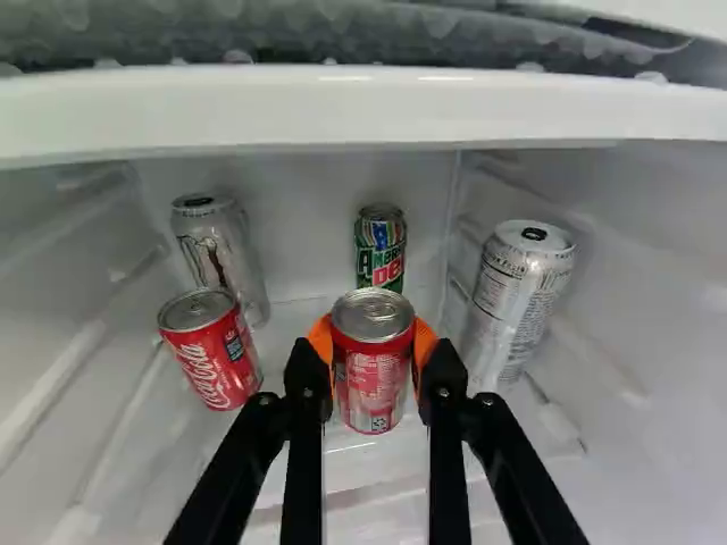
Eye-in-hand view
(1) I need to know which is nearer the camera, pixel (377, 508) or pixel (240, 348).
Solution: pixel (377, 508)
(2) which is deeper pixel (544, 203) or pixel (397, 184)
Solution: pixel (397, 184)
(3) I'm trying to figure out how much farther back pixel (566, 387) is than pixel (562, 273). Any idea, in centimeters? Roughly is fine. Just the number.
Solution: 5
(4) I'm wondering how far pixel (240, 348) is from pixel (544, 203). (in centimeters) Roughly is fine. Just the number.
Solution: 29
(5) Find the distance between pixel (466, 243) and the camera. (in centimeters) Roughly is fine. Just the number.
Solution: 36
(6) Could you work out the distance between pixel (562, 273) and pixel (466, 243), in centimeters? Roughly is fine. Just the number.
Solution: 18
